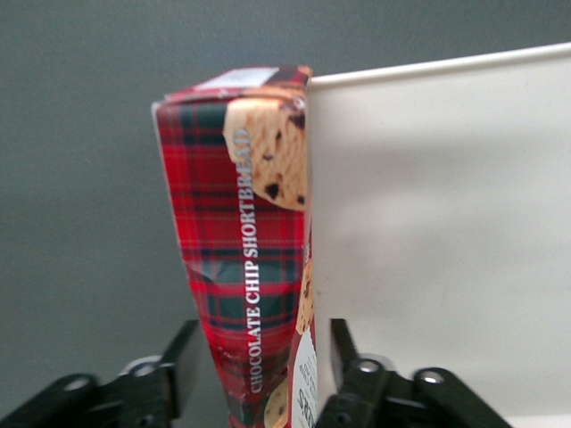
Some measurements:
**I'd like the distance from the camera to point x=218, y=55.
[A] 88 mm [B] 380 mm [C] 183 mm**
C

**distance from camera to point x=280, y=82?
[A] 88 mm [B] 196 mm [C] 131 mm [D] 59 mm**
C

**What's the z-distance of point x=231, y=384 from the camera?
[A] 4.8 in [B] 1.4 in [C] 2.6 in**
A

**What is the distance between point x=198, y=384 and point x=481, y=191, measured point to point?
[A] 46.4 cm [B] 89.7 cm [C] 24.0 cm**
C

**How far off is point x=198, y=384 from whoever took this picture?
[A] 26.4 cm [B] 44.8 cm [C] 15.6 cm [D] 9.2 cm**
A

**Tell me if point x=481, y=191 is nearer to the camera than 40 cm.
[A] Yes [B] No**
A

